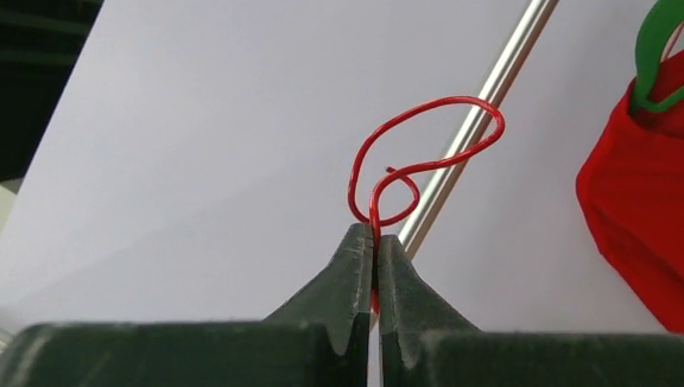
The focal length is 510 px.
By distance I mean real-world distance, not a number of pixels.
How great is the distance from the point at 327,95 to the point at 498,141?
0.602 ft

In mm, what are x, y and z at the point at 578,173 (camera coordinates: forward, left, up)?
(482, -231, 19)

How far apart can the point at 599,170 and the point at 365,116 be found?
23.4 cm

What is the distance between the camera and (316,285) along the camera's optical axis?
10.2cm

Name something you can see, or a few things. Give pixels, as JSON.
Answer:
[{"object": "red cable", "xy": [425, 132]}]

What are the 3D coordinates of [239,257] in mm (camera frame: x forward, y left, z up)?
(588, 114, -71)

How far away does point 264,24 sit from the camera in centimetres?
53.3

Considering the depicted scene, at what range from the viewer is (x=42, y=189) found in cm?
60.9

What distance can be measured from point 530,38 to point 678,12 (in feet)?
0.34

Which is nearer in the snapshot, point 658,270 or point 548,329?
point 658,270

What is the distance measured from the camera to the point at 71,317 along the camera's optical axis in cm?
63.5

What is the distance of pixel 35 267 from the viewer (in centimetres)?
63.0

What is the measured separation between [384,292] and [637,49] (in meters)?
0.36

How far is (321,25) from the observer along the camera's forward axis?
0.52 m

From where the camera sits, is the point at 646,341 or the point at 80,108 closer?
the point at 646,341

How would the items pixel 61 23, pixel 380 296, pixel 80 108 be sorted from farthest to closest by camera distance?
pixel 61 23 → pixel 80 108 → pixel 380 296

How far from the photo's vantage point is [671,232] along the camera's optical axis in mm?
449

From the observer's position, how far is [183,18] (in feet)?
1.79
